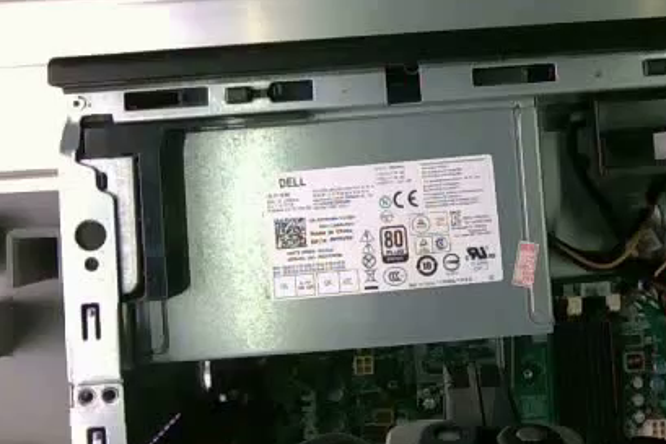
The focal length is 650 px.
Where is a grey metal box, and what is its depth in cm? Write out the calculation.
Position in the image: (225, 317)
Edge pixels: (189, 242), (543, 216)
Apparent size = sqrt((543 - 189)**2 + (242 - 216)**2) = 355 px
True size ~ 11.8 cm
Distance = focal length * true size / apparent size = 650 * 11.8 / 355 = 21.6 cm
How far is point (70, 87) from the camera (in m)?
0.204
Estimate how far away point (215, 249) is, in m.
0.213
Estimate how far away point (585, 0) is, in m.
0.381
